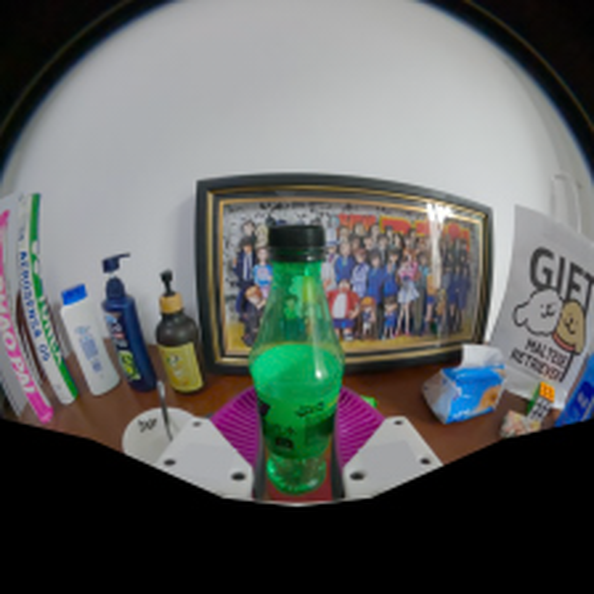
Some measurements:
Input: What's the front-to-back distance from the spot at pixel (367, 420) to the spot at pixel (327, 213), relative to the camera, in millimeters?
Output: 282
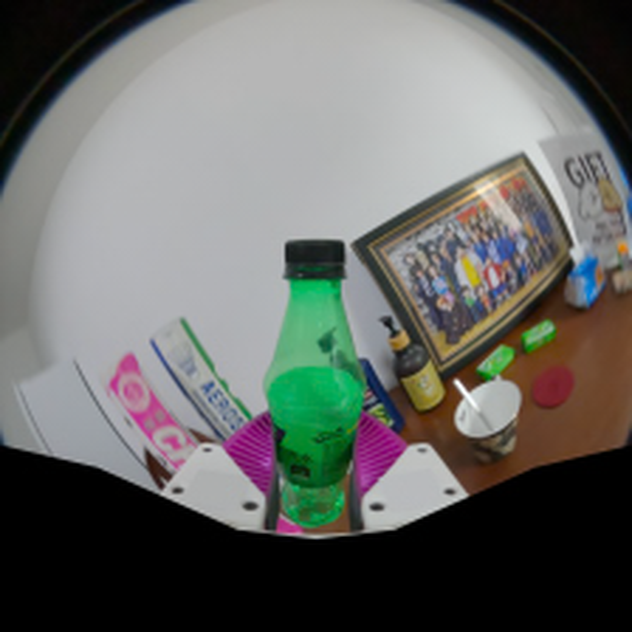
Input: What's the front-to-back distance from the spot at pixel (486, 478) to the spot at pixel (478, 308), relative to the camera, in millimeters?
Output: 243
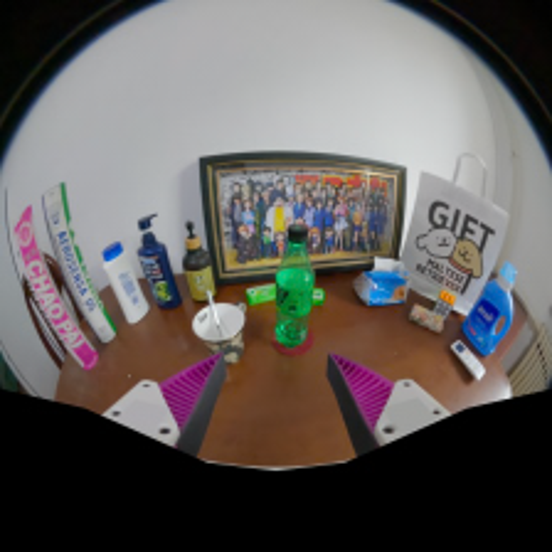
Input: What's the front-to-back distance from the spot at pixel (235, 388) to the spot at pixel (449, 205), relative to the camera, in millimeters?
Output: 55
